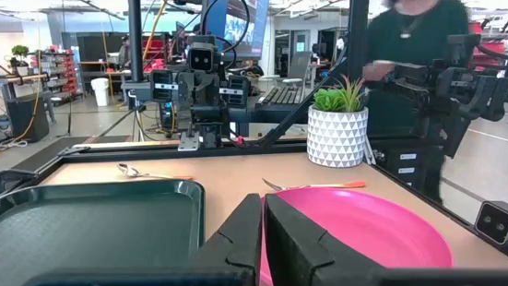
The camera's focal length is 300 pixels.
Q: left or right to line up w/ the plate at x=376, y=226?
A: Right
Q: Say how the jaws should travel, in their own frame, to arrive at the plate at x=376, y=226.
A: 7.6 in to the right, then 7.5 in down, then 10.8 in forward
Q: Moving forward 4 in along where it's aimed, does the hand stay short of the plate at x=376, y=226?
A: Yes
